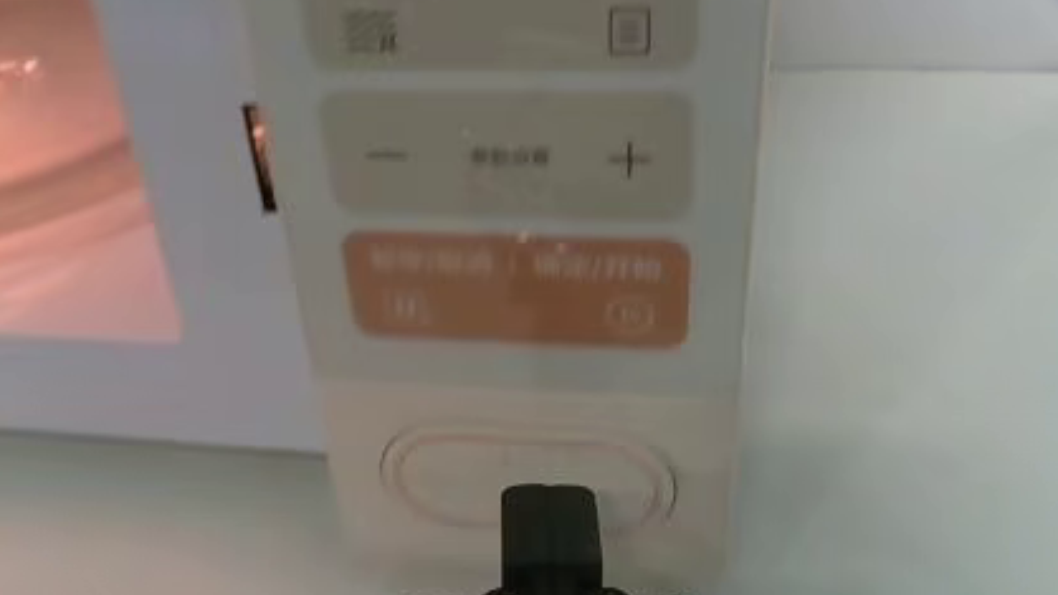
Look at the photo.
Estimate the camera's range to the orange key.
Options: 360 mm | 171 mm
171 mm
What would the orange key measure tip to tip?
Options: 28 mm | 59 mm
59 mm
